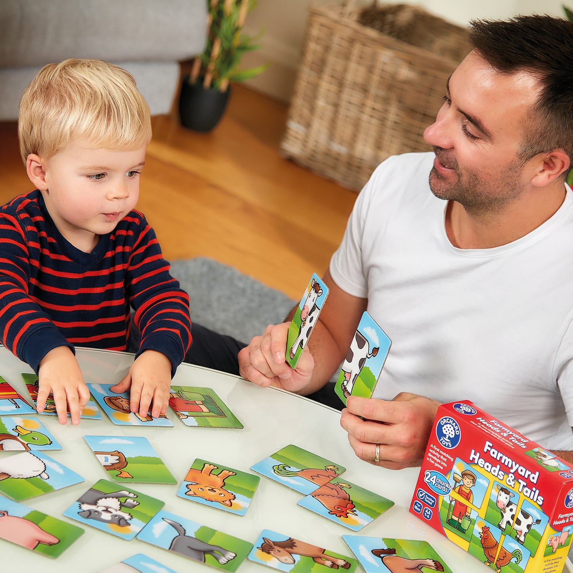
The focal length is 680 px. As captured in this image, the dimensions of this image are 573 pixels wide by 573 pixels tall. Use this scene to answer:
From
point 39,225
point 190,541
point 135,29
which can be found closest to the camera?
point 190,541

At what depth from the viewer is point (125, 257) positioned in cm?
114

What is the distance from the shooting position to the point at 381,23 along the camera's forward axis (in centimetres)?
371

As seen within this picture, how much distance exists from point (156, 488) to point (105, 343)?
19.2 inches

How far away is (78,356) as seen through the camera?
96 cm

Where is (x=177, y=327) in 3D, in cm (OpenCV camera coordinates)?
(-17, 6, 106)

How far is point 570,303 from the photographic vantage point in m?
1.09

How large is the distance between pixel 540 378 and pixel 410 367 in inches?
8.6

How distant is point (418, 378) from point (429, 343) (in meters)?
0.07

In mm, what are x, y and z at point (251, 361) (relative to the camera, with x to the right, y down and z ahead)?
(-52, 112, 1022)

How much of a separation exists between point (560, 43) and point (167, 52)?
1.98 m

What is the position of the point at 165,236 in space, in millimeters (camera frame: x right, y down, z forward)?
(-439, -184, 2490)

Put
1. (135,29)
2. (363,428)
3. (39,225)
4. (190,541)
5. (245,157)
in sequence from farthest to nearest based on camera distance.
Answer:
(245,157), (135,29), (39,225), (363,428), (190,541)

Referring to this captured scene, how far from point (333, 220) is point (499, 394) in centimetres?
197

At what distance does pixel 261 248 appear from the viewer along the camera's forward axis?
8.70ft

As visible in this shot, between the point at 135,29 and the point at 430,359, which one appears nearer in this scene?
the point at 430,359

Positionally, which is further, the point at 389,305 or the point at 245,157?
the point at 245,157

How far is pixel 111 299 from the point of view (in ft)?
3.80

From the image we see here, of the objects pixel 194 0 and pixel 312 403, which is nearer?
pixel 312 403

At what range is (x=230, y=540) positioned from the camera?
2.30 ft

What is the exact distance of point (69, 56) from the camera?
2.31m

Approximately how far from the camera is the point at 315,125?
335 centimetres

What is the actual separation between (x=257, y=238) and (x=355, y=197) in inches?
30.2
